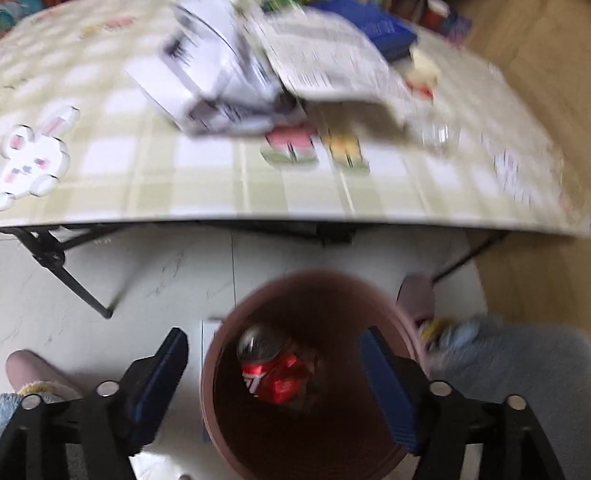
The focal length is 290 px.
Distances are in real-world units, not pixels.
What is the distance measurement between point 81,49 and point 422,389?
0.412m

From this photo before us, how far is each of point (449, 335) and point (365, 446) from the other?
248 millimetres

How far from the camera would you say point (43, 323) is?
0.469 meters

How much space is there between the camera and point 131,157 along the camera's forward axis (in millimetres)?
160

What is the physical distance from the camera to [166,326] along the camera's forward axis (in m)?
0.562

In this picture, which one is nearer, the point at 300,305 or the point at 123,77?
the point at 123,77

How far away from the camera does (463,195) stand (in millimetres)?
227

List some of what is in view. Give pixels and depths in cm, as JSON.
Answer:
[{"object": "pouch", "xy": [321, 57], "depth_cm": 18.5}, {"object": "crushed red can", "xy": [274, 372], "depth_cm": 39.1}, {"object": "bin", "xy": [227, 441], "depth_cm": 22.7}]

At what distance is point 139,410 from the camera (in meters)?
0.060

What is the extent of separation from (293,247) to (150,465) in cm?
61.9

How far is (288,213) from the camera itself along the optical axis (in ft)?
0.553

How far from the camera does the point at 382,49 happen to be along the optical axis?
241 mm

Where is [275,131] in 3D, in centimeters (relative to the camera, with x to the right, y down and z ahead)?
(-1.3, -7.8, 19.9)

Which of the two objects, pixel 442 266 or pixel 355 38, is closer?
pixel 355 38

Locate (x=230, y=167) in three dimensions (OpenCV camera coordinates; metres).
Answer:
(-0.040, -0.045, 0.173)

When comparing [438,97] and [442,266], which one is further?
[442,266]

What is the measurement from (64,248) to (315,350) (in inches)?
17.12

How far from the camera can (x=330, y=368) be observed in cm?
48.8
